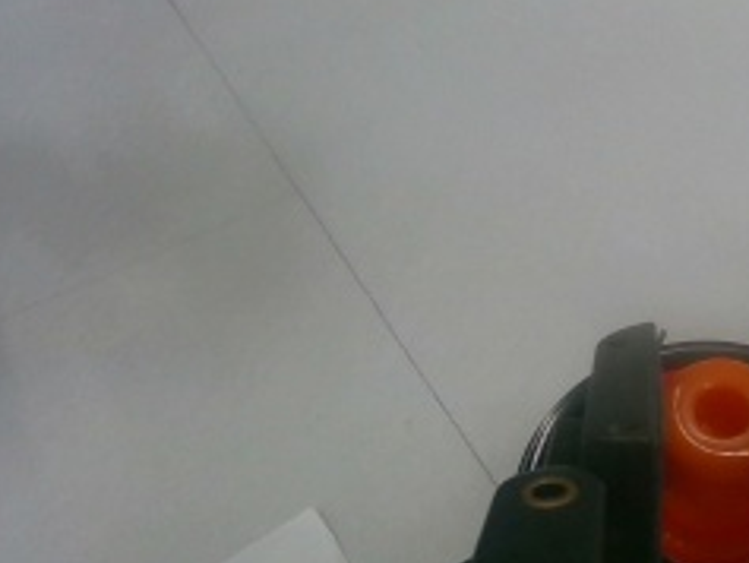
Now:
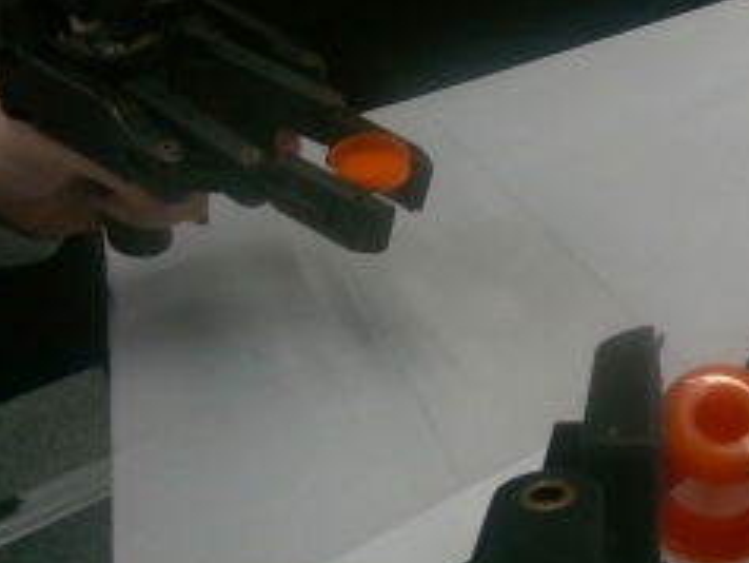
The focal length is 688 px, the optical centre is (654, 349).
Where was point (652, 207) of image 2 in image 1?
[450, 106]
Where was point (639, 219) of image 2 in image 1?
[426, 128]
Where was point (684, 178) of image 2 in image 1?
[507, 59]
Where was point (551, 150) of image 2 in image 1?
[312, 13]
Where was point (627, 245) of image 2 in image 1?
[398, 172]
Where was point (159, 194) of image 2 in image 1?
out of view
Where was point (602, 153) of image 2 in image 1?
[389, 18]
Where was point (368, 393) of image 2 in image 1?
out of view
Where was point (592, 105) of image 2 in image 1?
out of view
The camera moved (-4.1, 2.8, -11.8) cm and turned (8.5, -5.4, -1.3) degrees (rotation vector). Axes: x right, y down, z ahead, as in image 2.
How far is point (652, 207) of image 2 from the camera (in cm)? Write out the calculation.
Match in image 1: (450, 106)
Lens distortion: small
Without the rotation = (450, 106) rotated by (-8.5, 5.4, 1.3) degrees = (530, 216)
Parallax in x = 530 - 652 = -122 px
Pixels from centre = 530 - 654 = -124 px
Depth = (focal length × move right - pixels from centre × move ahead) / parallax = (688 × (-4.1) - (-124) × (-11.8)) / (-122) = (-2820.8 - 1463.2) / (-122) = -4284 / (-122) = 35.1 cm
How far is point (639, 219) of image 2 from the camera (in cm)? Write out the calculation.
Match in image 1: (426, 128)
Lens distortion: small
Without the rotation = (426, 128) rotated by (-8.5, 5.4, 1.3) degrees = (506, 236)
Parallax in x = 506 - 639 = -133 px
Pixels from centre = 506 - 654 = -148 px
Depth = (focal length × move right - pixels from centre × move ahead) / parallax = (688 × (-4.1) - (-148) × (-11.8)) / (-133) = (-2820.8 - 1746.4) / (-133) = -4567.2 / (-133) = 34.3 cm
